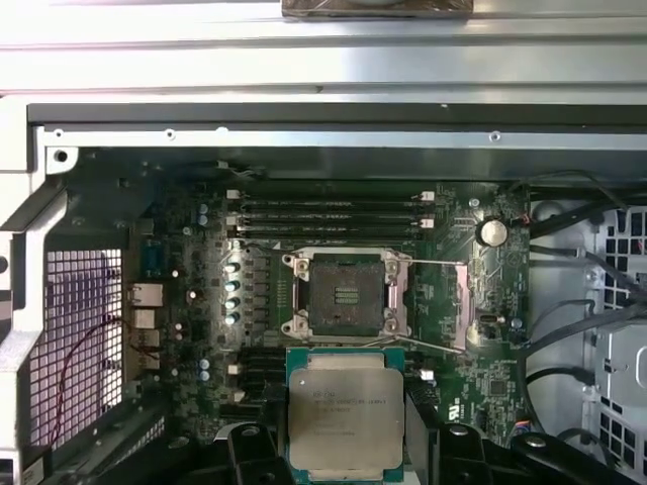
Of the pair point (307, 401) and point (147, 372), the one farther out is point (147, 372).
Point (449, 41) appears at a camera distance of 34 centimeters.
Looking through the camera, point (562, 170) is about 27 centimeters away.
